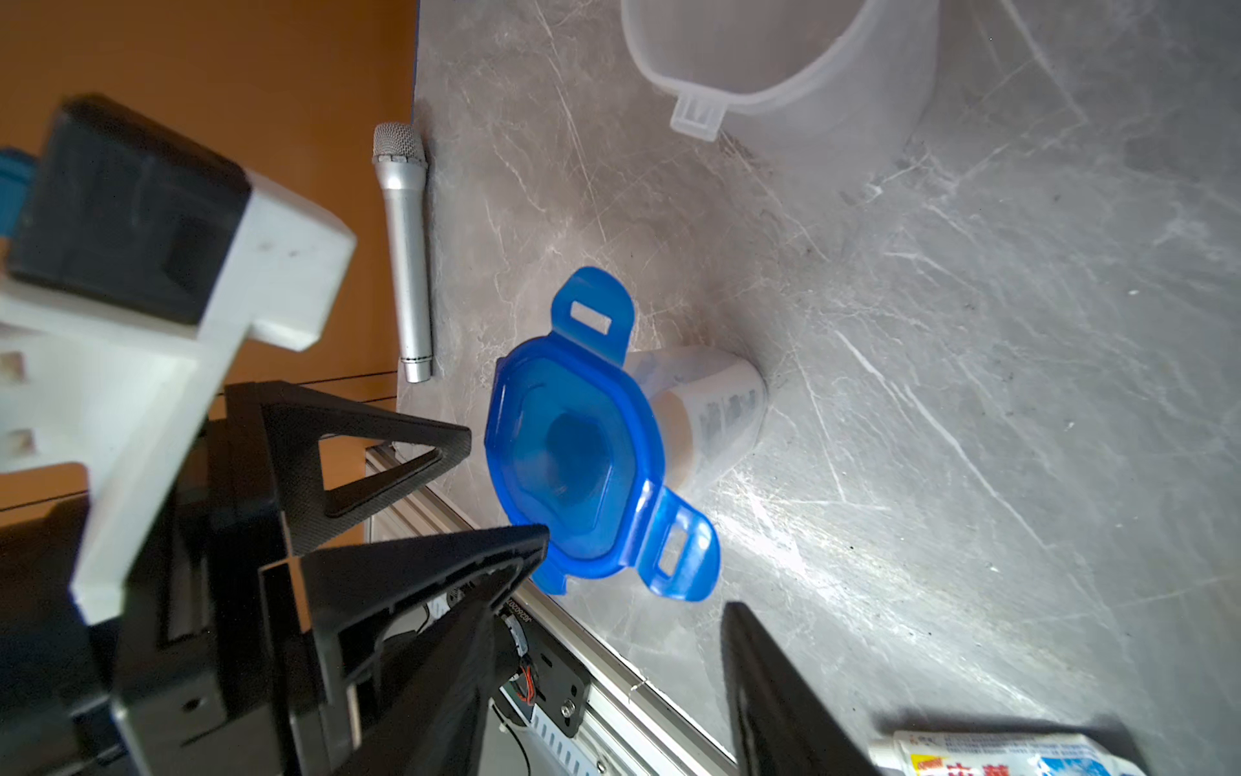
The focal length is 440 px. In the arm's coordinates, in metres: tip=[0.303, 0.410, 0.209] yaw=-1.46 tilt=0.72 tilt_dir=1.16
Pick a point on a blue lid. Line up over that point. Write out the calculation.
Blue lid: at (575, 445)
Where the gripper would land: (700, 544)
Gap right in the image ~ -0.048 m
Gap up in the image ~ 0.021 m
Image right, in the arm's axes = (cos(yaw), sin(yaw)) = (cos(-1.46), sin(-1.46)) = (0.111, -0.994)
Image up, in the arm's axes = (-sin(yaw), cos(yaw)) = (0.994, 0.111)
Move = gap right * image right + gap up * image up = -0.048 * (0.111, -0.994) + 0.021 * (0.994, 0.111) = (0.016, 0.050) m
New position = tip + move = (0.303, 0.410) + (0.016, 0.050) = (0.319, 0.460) m
Length of the move = sqrt(0.016**2 + 0.050**2) = 0.052 m
Lined up before moving (within 0.02 m)? 0.052 >= 0.02, so no
